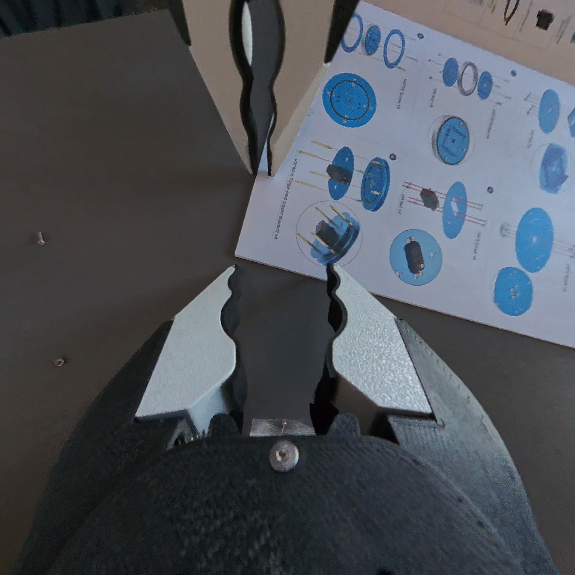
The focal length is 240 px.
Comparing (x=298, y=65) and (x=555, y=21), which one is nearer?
(x=298, y=65)

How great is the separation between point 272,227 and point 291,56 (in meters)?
0.083

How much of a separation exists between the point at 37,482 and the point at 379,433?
187mm

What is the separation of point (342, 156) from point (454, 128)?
9.2 cm

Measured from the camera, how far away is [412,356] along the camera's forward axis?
0.077 meters

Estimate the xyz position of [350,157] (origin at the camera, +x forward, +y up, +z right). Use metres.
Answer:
(0.170, 0.092, 0.044)

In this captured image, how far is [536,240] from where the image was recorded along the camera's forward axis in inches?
7.26

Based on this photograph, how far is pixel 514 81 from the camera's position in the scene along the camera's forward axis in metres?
0.191

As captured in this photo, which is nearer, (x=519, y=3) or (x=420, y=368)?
(x=420, y=368)

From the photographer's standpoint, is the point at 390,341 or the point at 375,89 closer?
the point at 390,341

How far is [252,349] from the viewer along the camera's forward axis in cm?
15.3

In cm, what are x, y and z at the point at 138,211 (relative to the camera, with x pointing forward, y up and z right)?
(15.0, 4.7, -9.3)

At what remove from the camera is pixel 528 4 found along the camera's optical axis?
0.182 metres

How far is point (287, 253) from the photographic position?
0.525 ft

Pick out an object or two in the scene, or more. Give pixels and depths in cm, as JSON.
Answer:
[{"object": "sheet", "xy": [420, 193], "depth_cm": 17.5}]

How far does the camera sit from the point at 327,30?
0.321ft

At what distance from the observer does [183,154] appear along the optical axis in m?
0.156

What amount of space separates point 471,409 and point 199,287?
14.0 cm
